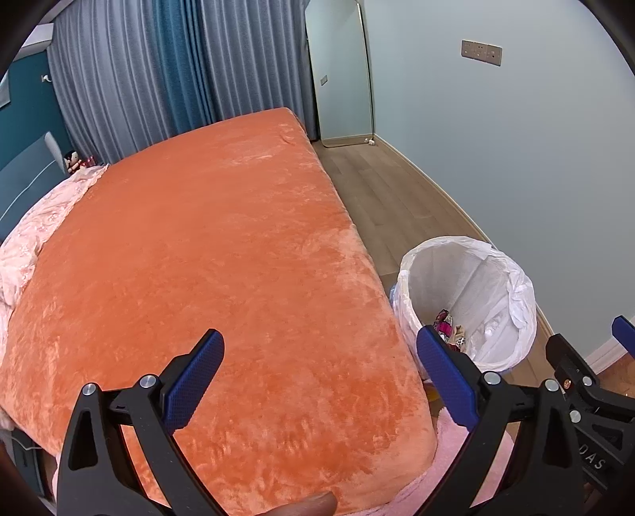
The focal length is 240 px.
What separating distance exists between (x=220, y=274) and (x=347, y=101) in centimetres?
199.8

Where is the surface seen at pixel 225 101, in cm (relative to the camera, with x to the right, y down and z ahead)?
(-74.1, -125.8, 156.1)

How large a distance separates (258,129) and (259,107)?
3.015 feet

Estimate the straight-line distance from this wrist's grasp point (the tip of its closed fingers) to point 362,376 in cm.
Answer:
19.9

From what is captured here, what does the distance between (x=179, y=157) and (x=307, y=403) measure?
3.687 ft

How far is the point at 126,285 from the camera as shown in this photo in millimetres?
426

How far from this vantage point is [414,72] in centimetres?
110.6

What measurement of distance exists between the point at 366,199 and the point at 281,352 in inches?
48.09

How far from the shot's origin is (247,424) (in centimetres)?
24.5

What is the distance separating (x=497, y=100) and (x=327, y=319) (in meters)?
1.104

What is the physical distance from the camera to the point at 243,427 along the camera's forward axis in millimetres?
242

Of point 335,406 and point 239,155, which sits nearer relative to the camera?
point 335,406

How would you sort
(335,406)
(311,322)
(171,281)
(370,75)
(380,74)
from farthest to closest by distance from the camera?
(370,75), (380,74), (171,281), (311,322), (335,406)

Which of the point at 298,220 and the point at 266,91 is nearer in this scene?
the point at 298,220

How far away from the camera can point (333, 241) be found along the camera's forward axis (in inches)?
18.16

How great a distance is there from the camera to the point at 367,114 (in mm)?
1901

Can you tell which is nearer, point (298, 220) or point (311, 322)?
point (311, 322)

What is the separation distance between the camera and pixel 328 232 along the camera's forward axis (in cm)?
47.9

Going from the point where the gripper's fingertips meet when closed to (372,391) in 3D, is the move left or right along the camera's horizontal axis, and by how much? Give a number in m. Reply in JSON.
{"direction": "right", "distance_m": 0.067}

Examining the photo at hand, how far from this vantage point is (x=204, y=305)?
381mm

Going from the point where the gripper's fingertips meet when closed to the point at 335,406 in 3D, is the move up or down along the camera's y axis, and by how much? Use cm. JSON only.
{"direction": "down", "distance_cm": 14.5}

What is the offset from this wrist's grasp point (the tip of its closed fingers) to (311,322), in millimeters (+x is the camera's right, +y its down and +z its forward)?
(-10, 58, 214)

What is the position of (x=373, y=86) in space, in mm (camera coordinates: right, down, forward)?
(471, -1473, 1681)

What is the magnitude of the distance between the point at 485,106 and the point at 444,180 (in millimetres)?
552

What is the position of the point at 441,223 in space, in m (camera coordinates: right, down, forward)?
(0.669, -0.191, 1.206)

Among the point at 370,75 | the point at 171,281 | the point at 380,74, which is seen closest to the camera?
the point at 171,281

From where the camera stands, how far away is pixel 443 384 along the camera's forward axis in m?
0.078
